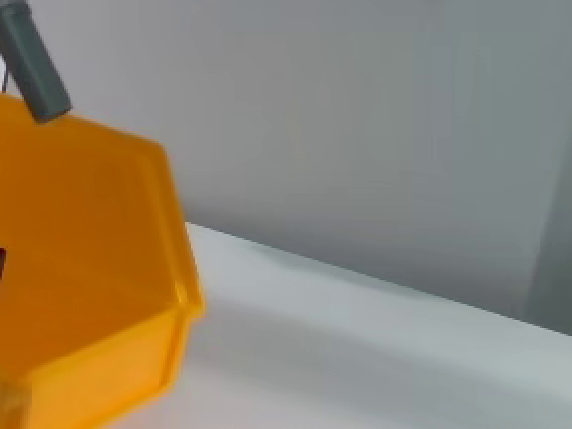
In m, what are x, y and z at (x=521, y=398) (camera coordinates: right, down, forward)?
(0.126, 0.098, 0.660)

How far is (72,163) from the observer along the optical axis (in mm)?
506

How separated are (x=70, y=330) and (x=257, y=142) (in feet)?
1.206

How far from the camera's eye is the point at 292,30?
2.736 feet

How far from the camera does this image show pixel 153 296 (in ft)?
1.627

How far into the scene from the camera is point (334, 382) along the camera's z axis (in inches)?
24.37

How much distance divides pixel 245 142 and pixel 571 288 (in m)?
2.044

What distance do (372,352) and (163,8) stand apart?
313 mm

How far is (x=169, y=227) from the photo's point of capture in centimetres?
49.3

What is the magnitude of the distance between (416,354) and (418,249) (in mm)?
170

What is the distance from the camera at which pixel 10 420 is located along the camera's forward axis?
1.267 feet

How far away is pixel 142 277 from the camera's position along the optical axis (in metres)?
0.498

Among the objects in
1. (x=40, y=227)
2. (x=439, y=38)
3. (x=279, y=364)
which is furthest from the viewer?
(x=439, y=38)

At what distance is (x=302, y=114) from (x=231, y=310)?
204 mm

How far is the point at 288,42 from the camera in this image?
0.836m

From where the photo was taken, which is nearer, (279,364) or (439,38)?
(279,364)

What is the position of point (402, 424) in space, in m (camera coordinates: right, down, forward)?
(0.055, 0.100, 0.589)

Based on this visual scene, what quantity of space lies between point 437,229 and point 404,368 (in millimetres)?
198

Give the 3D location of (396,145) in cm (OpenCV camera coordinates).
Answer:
(7.6, -4.8, 83.7)

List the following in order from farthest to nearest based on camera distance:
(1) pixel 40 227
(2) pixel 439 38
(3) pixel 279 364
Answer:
(2) pixel 439 38 > (3) pixel 279 364 > (1) pixel 40 227

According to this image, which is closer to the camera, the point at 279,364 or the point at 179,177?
the point at 279,364

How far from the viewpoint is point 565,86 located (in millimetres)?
810
